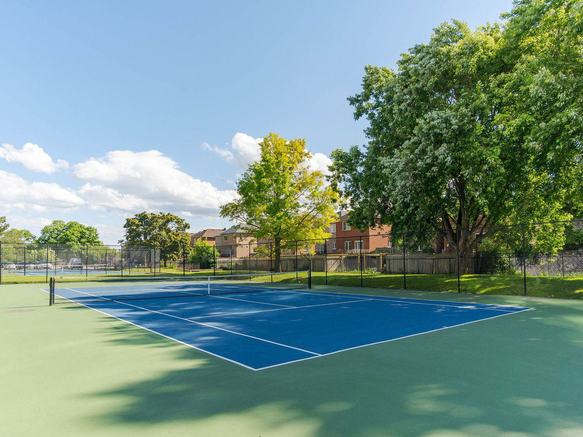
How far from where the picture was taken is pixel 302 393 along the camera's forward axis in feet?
16.3

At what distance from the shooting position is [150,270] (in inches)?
1670

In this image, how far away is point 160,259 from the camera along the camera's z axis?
43.5 metres

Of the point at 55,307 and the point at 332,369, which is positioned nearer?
the point at 332,369

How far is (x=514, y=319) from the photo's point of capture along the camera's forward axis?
10.7 metres

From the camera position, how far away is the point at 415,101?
789 inches

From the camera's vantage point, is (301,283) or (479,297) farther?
(301,283)

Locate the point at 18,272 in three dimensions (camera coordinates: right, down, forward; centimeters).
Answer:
(-2974, 585, 4164)

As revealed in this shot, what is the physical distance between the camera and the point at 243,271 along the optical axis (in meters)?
38.3

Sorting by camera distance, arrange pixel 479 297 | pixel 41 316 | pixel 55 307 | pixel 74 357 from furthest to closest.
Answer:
1. pixel 479 297
2. pixel 55 307
3. pixel 41 316
4. pixel 74 357

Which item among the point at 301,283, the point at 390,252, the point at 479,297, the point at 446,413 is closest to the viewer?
the point at 446,413

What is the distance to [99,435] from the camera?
3804 mm

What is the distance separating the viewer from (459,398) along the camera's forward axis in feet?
15.5

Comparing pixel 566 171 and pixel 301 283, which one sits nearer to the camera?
pixel 566 171

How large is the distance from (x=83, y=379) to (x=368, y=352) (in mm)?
4698

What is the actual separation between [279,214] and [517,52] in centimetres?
1847

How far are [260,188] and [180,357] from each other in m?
24.5

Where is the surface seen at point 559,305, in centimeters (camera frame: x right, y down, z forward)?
(939, 303, 1338)

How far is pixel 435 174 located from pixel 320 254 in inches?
1215

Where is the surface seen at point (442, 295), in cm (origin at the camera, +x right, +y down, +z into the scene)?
(695, 354, 1759)

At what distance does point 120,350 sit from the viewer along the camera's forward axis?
740 cm

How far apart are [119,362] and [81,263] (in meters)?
33.7

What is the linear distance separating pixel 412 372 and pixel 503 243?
28.4 meters
